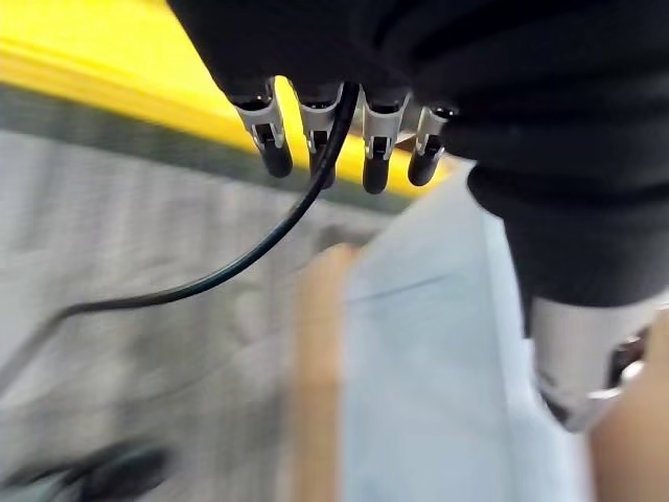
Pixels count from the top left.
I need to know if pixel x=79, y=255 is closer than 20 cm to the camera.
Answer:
no
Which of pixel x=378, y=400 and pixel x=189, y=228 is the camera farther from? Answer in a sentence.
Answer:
Comparing pixel x=189, y=228 and pixel x=378, y=400, the more distant object is pixel x=189, y=228.
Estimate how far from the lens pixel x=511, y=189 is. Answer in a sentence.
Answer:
In this image, the depth of pixel x=511, y=189 is roughly 8 cm.
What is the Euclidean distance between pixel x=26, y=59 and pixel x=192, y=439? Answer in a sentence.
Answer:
The straight-line distance between pixel x=26, y=59 and pixel x=192, y=439 is 52 cm.
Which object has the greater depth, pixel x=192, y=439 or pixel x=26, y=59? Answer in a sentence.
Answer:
When pixel x=192, y=439 and pixel x=26, y=59 are compared by camera distance, the farther is pixel x=192, y=439.
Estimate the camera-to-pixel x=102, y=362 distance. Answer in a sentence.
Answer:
The distance from the camera to pixel x=102, y=362 is 47 cm.
